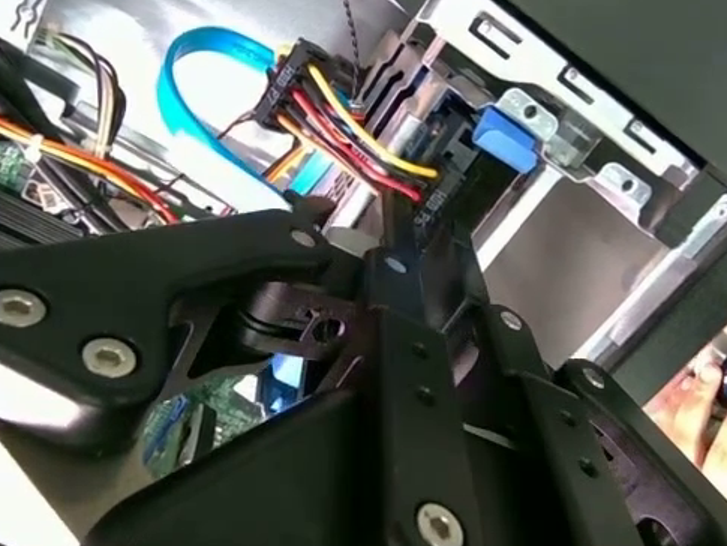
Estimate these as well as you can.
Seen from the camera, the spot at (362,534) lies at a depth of 3 inches.
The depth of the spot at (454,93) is 6 inches.
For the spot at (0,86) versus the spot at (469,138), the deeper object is the spot at (0,86).
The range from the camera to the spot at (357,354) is 4 inches.
